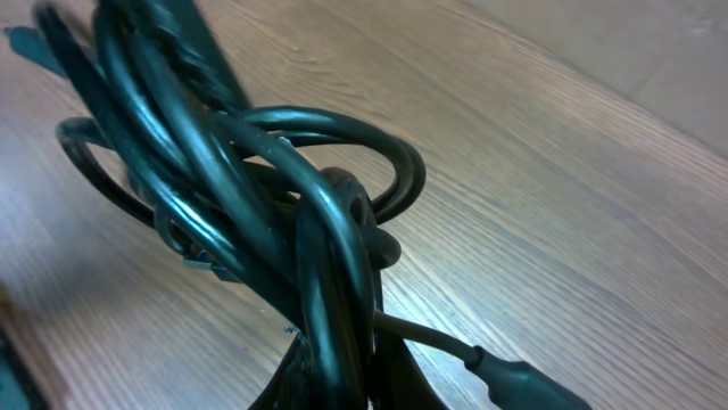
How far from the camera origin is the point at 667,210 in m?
0.439

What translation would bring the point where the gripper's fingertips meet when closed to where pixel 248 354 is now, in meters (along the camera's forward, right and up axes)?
(0.284, -0.115, -0.121)

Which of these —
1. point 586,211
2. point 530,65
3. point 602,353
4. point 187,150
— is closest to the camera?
point 187,150

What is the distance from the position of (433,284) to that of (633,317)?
0.699ft

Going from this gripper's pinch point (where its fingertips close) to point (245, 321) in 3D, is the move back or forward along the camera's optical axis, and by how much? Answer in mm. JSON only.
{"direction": "forward", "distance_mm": 297}

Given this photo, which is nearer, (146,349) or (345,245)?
(345,245)

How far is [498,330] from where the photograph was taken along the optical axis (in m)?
0.386

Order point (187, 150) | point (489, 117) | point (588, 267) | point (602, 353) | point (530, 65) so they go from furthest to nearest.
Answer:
point (530, 65), point (489, 117), point (588, 267), point (602, 353), point (187, 150)

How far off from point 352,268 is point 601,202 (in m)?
0.476

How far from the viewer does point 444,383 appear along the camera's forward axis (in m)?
0.367

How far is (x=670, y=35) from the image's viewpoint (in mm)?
430

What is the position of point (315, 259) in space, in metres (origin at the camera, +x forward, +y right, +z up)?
(0.067, -0.008, -0.010)

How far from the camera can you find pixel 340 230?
0.069 m

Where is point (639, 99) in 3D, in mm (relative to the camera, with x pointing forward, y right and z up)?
(500, 382, 142)

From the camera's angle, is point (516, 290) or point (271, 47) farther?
point (271, 47)

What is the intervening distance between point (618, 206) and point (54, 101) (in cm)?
76.5

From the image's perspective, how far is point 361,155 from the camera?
0.475 m

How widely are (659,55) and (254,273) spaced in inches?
22.70

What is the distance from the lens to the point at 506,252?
420 mm

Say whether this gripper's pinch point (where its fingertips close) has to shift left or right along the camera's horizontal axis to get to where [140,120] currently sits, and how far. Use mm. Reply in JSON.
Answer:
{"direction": "left", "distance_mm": 40}

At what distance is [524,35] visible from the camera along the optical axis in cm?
55.9

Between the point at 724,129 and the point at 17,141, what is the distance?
910mm

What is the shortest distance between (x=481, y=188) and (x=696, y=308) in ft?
0.842

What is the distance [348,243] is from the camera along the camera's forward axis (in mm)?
70

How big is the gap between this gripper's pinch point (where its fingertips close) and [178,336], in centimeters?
36.5

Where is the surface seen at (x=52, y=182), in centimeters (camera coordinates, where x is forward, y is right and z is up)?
(46.4, -39.2, 2.6)
